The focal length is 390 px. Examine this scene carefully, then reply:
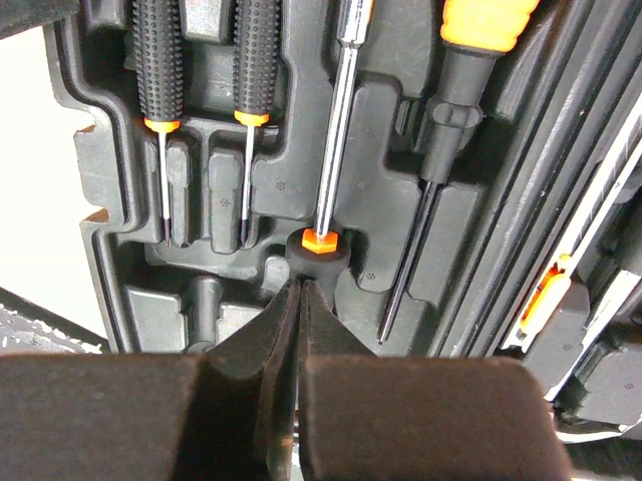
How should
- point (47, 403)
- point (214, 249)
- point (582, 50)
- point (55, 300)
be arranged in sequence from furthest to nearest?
point (55, 300), point (214, 249), point (582, 50), point (47, 403)

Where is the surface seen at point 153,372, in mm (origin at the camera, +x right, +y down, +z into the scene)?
(-14, 11, 33)

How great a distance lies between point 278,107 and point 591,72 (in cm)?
9.0

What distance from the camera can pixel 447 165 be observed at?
0.123 meters

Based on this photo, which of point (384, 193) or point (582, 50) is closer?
point (582, 50)

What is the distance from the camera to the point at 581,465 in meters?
0.201

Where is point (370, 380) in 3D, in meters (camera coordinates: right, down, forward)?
(0.004, 0.012, 0.033)

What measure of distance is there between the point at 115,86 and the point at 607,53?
142 millimetres

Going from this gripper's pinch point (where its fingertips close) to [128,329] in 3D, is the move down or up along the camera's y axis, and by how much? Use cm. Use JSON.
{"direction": "down", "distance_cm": 2.0}

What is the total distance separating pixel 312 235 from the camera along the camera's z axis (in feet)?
0.460

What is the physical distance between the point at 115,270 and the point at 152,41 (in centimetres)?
8.9

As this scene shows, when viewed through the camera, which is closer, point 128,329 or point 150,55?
point 150,55

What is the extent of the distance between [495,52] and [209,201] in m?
0.102

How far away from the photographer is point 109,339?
0.550 ft

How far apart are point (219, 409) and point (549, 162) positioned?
0.379 feet

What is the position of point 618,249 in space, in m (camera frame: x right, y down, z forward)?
(0.111, 0.004, 0.142)

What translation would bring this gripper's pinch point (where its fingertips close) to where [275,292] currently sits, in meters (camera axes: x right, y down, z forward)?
(-0.012, 0.003, 0.017)

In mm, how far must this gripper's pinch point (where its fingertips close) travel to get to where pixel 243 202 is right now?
39

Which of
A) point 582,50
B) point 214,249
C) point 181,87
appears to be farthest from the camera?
point 214,249

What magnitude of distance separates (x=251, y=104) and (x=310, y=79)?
2.0 centimetres

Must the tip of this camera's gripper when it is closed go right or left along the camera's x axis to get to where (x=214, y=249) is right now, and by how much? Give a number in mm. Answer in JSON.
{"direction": "left", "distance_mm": 34}

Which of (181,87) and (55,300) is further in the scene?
(55,300)

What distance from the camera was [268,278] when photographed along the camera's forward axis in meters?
0.164

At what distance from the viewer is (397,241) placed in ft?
0.456

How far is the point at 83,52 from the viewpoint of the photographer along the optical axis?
11.2cm

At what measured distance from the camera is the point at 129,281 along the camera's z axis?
0.534ft

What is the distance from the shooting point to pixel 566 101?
108 mm
